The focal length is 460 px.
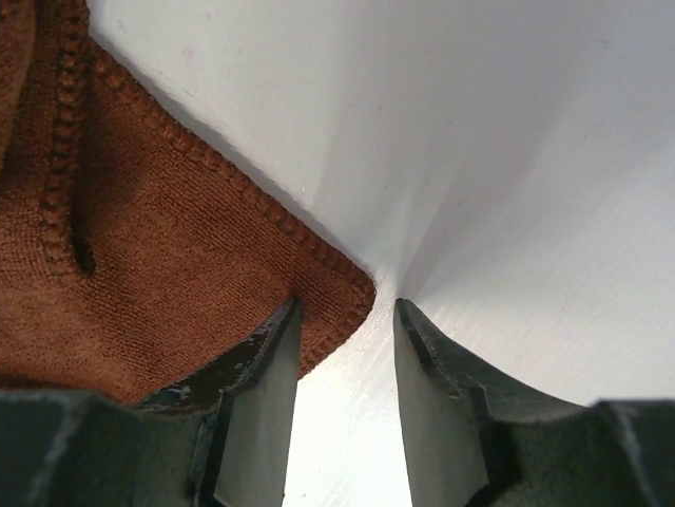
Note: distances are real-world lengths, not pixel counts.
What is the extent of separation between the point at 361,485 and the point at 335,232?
0.121 metres

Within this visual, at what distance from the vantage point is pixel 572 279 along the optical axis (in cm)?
14.3

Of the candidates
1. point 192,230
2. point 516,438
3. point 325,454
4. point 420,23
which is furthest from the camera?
point 325,454

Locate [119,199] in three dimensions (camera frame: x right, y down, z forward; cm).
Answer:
(-6.2, -1.5, 13.1)

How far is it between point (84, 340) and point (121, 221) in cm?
4.5

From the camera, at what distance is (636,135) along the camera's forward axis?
0.396 feet

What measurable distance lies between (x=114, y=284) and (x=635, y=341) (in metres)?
0.174

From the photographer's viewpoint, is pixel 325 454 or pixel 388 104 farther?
pixel 325 454

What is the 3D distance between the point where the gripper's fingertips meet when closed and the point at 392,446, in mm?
72

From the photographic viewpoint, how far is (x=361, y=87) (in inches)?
4.65

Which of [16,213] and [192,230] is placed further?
[192,230]

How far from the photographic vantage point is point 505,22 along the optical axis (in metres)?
0.109

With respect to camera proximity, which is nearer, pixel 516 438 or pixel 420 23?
pixel 516 438

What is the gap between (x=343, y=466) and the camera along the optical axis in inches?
7.46

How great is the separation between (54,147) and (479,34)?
0.108 metres

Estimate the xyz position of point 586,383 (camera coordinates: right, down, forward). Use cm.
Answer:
(9.2, 4.8, 16.4)

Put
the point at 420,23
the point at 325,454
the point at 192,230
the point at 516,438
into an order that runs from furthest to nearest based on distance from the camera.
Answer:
the point at 325,454
the point at 192,230
the point at 420,23
the point at 516,438

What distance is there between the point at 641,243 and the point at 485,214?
50 mm

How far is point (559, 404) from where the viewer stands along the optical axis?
70mm

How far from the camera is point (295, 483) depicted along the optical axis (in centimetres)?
19.6

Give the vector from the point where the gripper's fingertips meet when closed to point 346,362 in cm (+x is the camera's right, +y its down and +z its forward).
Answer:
(0.0, 2.2, 1.3)

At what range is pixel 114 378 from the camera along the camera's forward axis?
158mm

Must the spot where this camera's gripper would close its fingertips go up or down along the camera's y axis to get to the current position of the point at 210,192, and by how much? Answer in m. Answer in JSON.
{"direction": "up", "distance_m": 0.034}

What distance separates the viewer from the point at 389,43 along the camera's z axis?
11.3 cm

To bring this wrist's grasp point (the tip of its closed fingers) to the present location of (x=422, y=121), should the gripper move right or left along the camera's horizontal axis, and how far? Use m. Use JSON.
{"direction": "right", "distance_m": 0.020}

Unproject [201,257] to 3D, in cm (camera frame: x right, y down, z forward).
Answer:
(-4.1, 0.1, 13.9)

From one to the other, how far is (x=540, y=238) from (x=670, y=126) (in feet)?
0.146
